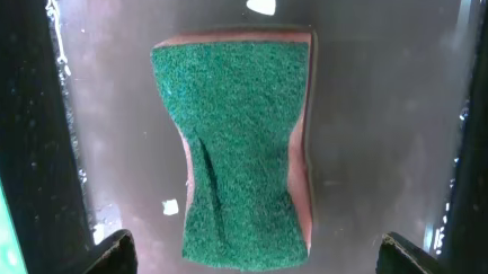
- distance left right from fingers to the green sponge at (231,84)?
- 0.3 inches to the left
- The green sponge: does the gripper go up or down in its camera picture to point straight at it?
- up
- if the hand moves 0.8 inches straight ahead, does it still fall short of the green sponge
(Y/N)
- Y
